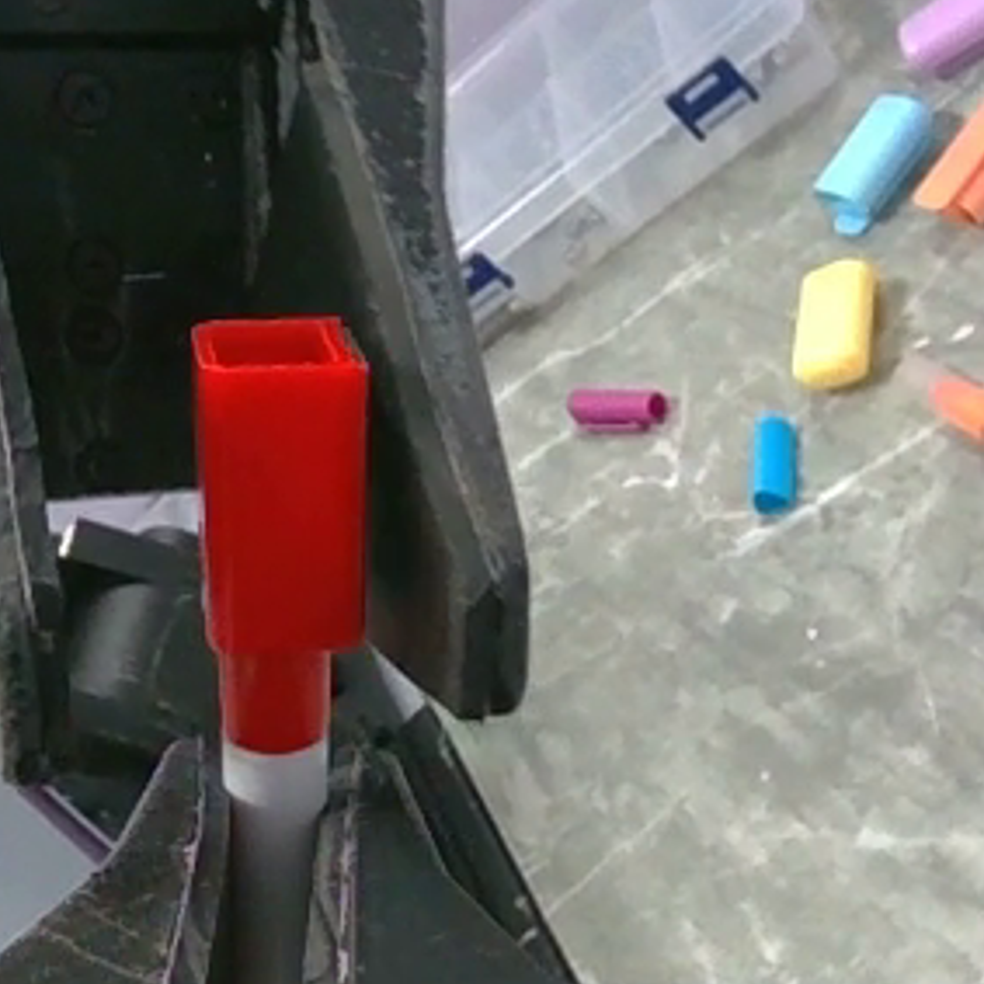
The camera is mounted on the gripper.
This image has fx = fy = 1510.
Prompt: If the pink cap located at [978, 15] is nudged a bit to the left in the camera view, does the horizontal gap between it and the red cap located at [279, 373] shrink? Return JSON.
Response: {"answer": "yes"}

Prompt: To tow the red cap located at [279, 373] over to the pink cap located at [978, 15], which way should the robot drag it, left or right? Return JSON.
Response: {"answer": "right"}

